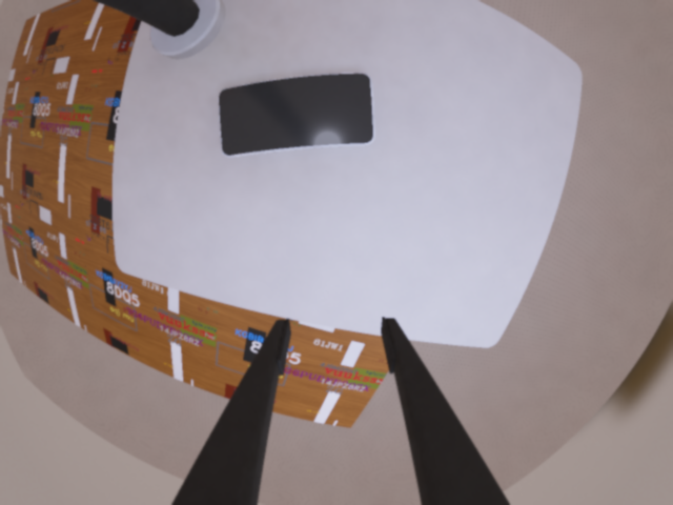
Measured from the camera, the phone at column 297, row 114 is 23.2 cm away.
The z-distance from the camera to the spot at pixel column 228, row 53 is 21.2 cm.
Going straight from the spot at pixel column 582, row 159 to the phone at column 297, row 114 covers 169.8 cm.
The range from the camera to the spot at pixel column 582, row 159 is 103.4 cm.
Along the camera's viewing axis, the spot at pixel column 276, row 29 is 20.5 cm out.
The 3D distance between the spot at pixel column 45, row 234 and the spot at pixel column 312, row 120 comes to 50.5 cm.
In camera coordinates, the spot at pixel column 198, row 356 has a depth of 35.0 cm.
